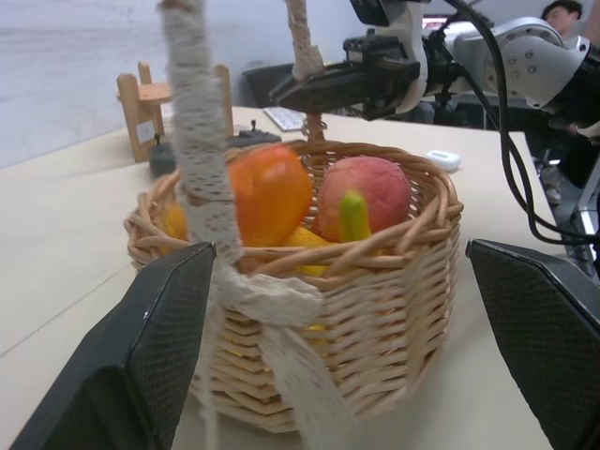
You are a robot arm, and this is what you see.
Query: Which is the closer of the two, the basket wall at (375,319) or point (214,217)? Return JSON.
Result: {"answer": "point (214,217)"}
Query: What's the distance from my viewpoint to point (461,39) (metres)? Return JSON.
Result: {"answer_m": 0.292}
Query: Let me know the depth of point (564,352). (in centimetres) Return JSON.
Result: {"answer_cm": 6.5}
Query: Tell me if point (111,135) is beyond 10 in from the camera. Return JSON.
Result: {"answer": true}
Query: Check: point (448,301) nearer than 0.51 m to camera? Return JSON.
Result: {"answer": true}
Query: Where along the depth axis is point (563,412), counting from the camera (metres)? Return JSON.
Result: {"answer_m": 0.066}
